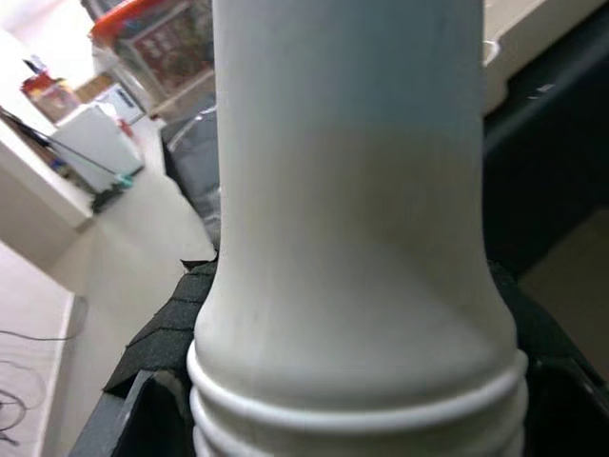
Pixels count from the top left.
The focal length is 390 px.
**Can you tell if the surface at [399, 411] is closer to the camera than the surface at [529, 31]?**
yes

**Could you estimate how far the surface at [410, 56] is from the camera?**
54mm

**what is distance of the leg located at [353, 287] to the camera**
56mm

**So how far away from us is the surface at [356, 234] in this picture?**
56mm

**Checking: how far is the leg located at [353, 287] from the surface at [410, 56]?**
33mm

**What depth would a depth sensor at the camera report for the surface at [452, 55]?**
56mm

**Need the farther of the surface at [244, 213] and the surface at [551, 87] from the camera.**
the surface at [551, 87]

